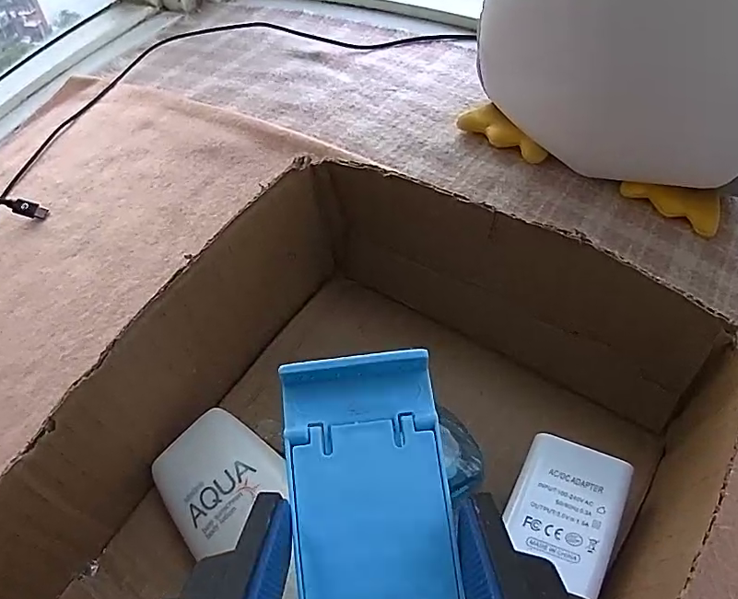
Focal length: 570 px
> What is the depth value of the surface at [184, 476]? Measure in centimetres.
17.2 cm.
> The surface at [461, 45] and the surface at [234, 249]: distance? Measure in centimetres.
27.5 cm.
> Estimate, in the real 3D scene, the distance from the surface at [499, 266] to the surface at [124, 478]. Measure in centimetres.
15.0 cm.
